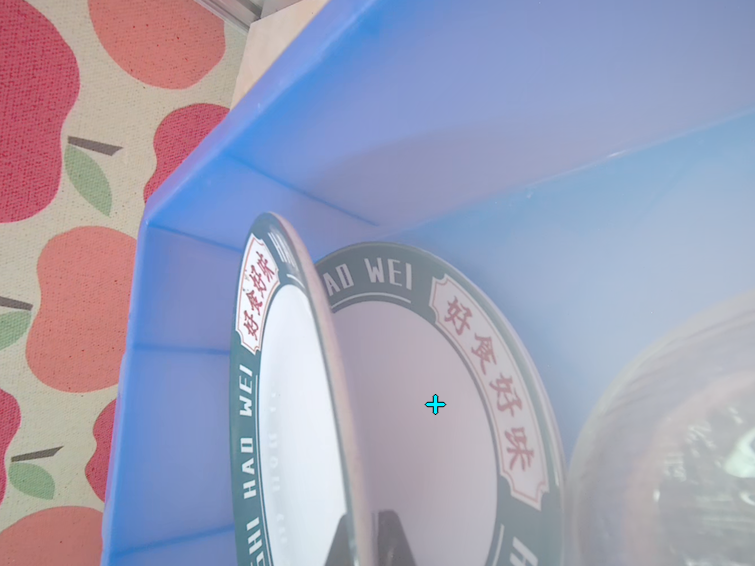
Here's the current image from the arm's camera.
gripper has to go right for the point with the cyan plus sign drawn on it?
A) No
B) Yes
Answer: B
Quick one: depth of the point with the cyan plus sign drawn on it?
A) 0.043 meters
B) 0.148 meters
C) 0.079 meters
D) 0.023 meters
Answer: B
